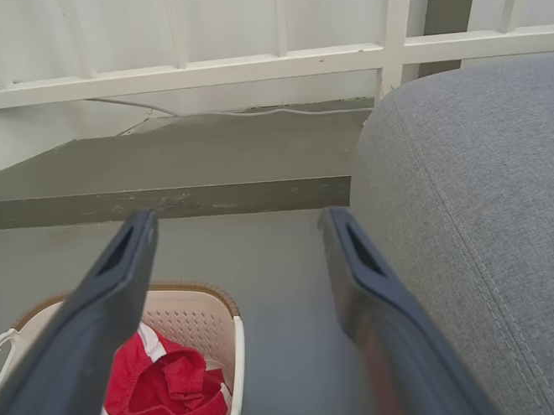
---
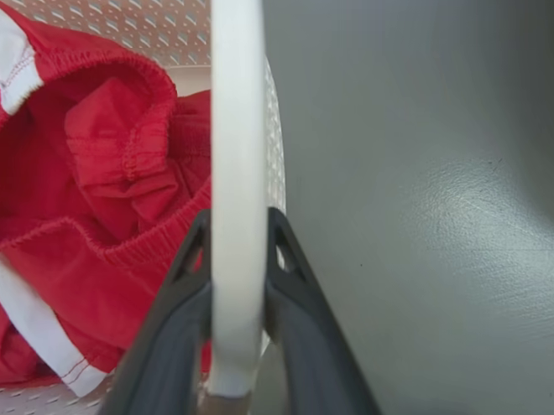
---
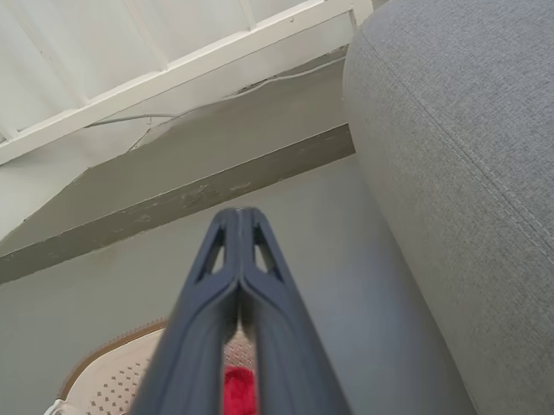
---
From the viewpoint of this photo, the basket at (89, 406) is 501mm away.
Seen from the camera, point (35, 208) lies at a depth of 978mm.
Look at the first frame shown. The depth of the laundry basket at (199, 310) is 524mm.
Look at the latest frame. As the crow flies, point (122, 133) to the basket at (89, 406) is 786mm.
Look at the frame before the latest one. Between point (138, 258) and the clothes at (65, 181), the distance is 64mm.
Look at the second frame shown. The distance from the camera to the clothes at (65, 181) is 188mm.
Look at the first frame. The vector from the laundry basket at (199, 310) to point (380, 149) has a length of 294mm.
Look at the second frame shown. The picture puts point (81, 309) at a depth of 181mm.
